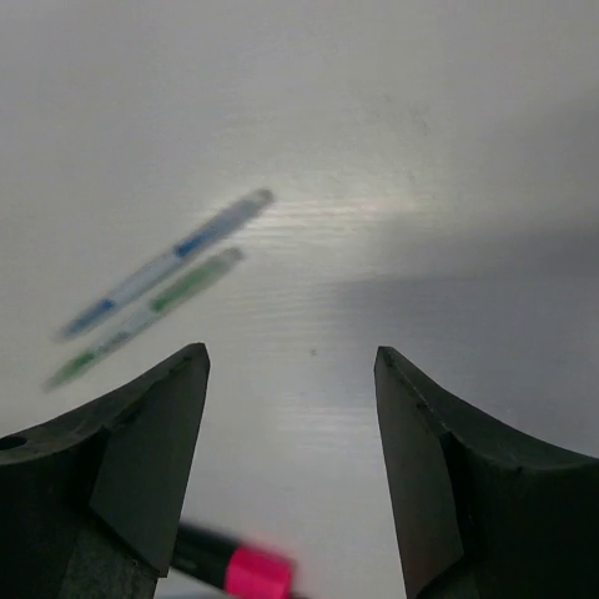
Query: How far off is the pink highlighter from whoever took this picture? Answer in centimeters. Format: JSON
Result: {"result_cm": 26.0}
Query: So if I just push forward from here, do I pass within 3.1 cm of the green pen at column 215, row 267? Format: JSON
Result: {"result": false}
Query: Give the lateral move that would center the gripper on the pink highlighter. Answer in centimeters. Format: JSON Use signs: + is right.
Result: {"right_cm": -2.6}
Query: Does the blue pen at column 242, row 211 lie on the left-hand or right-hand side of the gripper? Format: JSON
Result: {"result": "left"}
